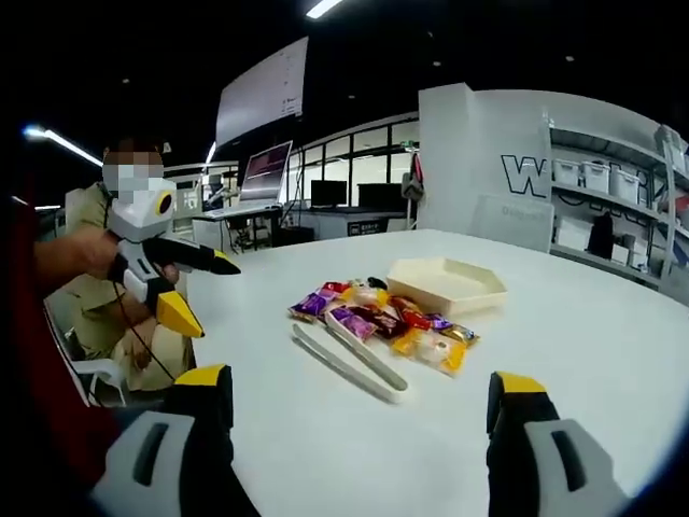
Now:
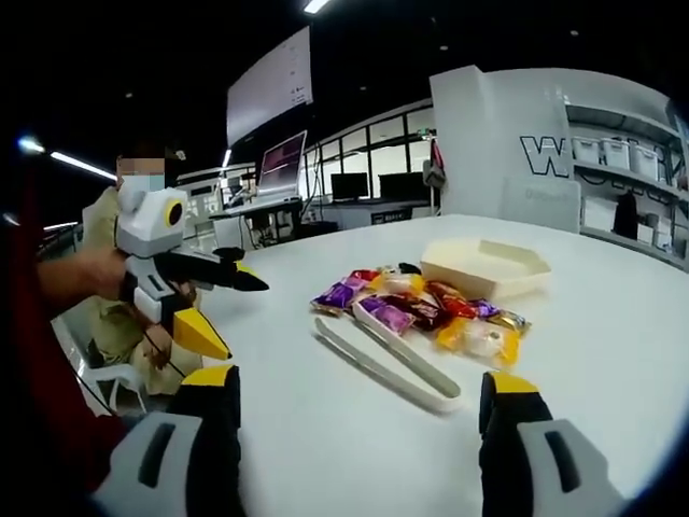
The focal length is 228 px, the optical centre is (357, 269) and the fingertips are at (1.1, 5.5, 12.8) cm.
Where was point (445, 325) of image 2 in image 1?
[401, 335]
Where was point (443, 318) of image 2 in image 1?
[400, 328]
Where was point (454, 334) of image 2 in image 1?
[408, 342]
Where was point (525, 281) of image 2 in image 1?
[481, 299]
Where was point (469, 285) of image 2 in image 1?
[428, 301]
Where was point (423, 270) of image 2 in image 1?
[389, 286]
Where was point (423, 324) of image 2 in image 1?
[383, 333]
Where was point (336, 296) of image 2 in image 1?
[311, 305]
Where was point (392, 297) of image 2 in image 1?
[359, 309]
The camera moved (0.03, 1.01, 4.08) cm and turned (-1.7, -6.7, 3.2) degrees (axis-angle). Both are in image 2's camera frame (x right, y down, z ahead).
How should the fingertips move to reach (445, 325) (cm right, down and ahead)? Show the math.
Match in image 1: (401, 335)
Lens distortion: too large to triangulate
Estimated depth ≈ 19.1 cm
Right of the camera ≈ 7.9 cm
Down from the camera ≈ 5.1 cm
From the fingertips = (right, down, depth) − fingertips = (7.9, 5.1, 19.1) − (1.1, 5.5, 12.8) = (6.8, -0.4, 6.3) cm
Would closing now pinch that exact spot? no
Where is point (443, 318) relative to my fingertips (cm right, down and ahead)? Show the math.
Match in image 1: (400, 328)
Lens distortion: too large to triangulate
Estimated depth ≈ 19.6 cm
Right of the camera ≈ 7.9 cm
Down from the camera ≈ 4.5 cm
From the fingertips = (right, down, depth) − fingertips = (7.9, 4.5, 19.6) − (1.1, 5.5, 12.8) = (6.8, -1.0, 6.8) cm
Would closing now pinch that exact spot? no
